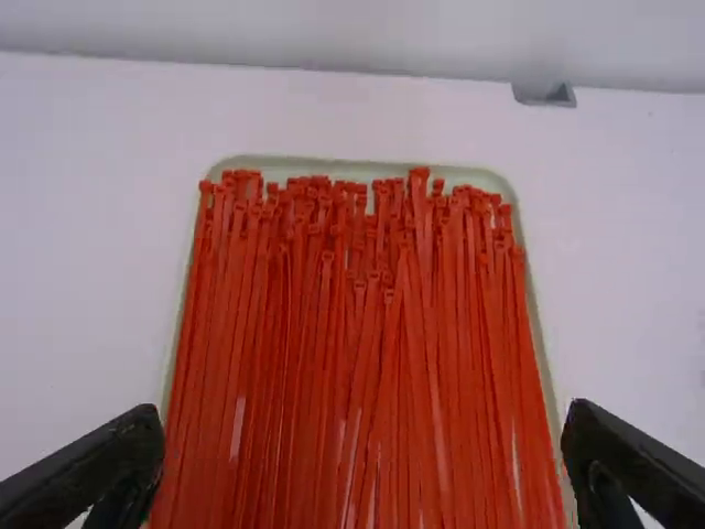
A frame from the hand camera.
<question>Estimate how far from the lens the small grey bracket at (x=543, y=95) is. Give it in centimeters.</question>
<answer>45.8 centimeters</answer>
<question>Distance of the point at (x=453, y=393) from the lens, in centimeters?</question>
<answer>29.0 centimeters</answer>
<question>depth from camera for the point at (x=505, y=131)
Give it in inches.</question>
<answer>16.4 inches</answer>
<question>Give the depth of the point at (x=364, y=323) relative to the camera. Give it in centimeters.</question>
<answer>30.6 centimeters</answer>
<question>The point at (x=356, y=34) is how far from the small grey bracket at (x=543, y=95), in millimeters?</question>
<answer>209 millimeters</answer>
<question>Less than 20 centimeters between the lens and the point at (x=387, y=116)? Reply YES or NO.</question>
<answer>NO</answer>
